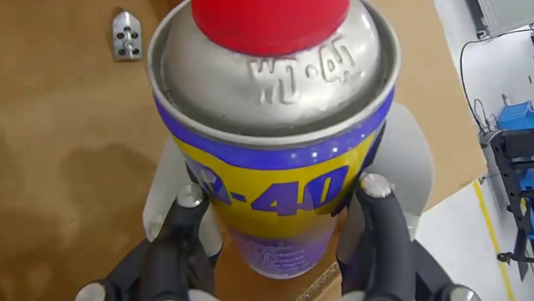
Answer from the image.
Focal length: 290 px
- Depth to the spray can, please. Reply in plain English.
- About 6.0 centimetres from the camera.
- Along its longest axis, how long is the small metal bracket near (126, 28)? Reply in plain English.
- My estimate is 4.4 centimetres.
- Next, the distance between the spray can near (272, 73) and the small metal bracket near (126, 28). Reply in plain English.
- ~25.7 centimetres
